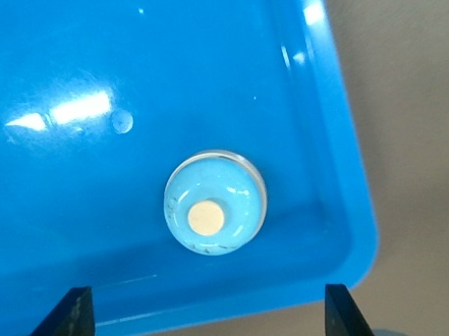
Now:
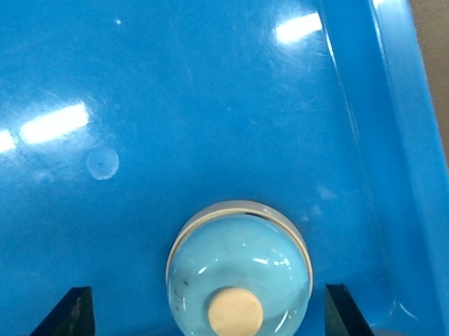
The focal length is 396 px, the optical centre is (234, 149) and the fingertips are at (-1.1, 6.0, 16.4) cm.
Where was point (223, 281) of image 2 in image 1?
[199, 198]
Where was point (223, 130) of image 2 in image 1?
[208, 98]
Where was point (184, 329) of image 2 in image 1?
[173, 230]
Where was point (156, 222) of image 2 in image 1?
[158, 164]
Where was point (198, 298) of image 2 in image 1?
[182, 209]
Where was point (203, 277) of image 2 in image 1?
[186, 196]
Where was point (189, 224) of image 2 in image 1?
[181, 164]
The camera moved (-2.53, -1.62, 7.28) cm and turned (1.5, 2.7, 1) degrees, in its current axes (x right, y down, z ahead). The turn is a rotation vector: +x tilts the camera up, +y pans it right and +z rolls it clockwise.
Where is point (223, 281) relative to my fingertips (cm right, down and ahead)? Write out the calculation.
Match in image 1: (199, 198)
Lens distortion: small
Without the rotation = (199, 198) rotated by (-1.5, -2.7, -1) degrees = (181, 210)
Parallax in y = 210 - 281 = -71 px
Pixels from centre = 210 - 149 = 61 px
Depth = (focal length * move down - pixels from centre * move ahead) / parallax = (396 * (-1.62) - 61 * 7.28) / (-71) = (-641.52 - 444.08) / (-71) = -1085.6 / (-71) = 15.3 cm
Right of the camera = (x - centre x) * depth / focal length = (223 - 234) * 15.3 / 396 = -0.4 cm
Down from the camera = (y - centre y) * depth / focal length = (281 - 149) * 15.3 / 396 = 5.1 cm
From the fingertips = (right, down, depth) - fingertips = (-0.4, 5.1, 15.3) - (-1.1, 6.0, 16.4) = (0.7, -0.9, -1.1) cm
Between the fingers? yes
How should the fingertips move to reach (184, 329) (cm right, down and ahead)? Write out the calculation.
Match in image 1: (173, 230)
Lens distortion: small
Without the rotation = (173, 230) rotated by (-1.5, -2.7, -1) degrees = (155, 243)
Parallax in y = 243 - 329 = -86 px
Pixels from centre = 243 - 149 = 94 px
Depth = (focal length * move down - pixels from centre * move ahead) / parallax = (396 * (-1.62) - 94 * 7.28) / (-86) = (-641.52 - 684.32) / (-86) = -1325.84 / (-86) = 15.4 cm
Right of the camera = (x - centre x) * depth / focal length = (184 - 234) * 15.4 / 396 = -1.9 cm
Down from the camera = (y - centre y) * depth / focal length = (329 - 149) * 15.4 / 396 = 7.0 cm
From the fingertips = (right, down, depth) - fingertips = (-1.9, 7.0, 15.4) - (-1.1, 6.0, 16.4) = (-0.8, 1.0, -1.0) cm
Between the fingers? maybe
